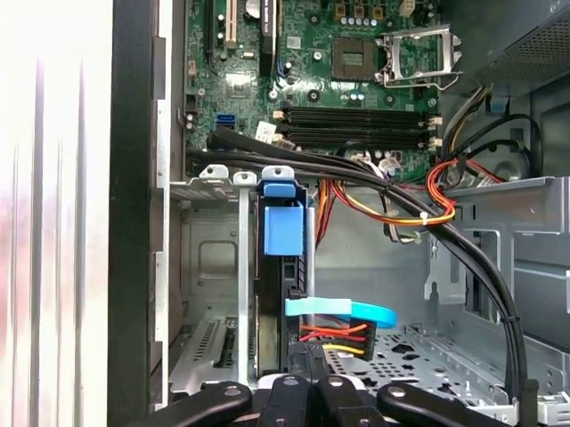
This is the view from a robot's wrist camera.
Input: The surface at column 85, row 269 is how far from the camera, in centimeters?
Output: About 33.3 cm from the camera.
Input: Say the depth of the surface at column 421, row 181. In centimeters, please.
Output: That's 34.4 cm.
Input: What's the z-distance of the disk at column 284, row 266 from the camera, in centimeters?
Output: I'd say 19.6 cm.
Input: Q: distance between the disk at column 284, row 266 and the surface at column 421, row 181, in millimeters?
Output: 209 mm
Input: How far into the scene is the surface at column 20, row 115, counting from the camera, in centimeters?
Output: Looks like 32.8 cm.
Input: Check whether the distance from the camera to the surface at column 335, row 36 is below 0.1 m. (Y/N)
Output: N
